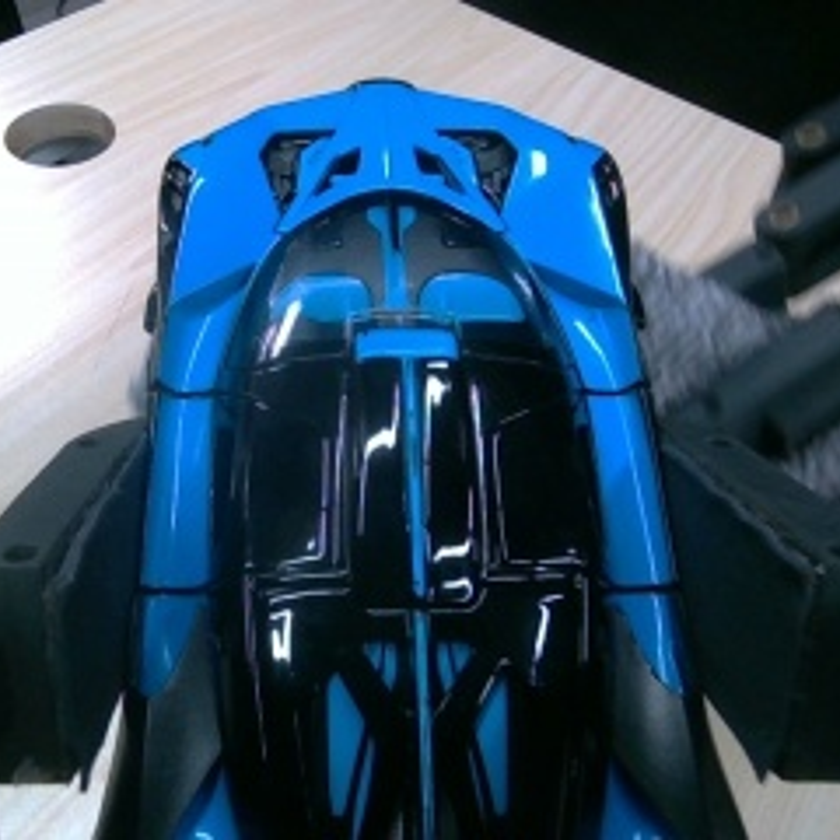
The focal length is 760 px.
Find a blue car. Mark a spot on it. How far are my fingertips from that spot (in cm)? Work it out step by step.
Where the fingertips would meet: pixel (387, 470), depth: about 11.4 cm
Blue car: pixel (411, 677), depth: about 7.5 cm
Forward = object depth - fingertip depth = 7.5 - 11.4 = -3.9 cm
Right of the fingertips: about -0.1 cm
Down from the fingertips: about 1.8 cm
Straight-line distance = sqrt(forward^2 + right^2 + down^2) = sqrt((-3.9)^2 + (-0.1)^2 + 1.8^2) = 4.3 cm
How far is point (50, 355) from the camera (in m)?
0.272
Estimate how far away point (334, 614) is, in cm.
7.7
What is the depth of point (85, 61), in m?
0.383
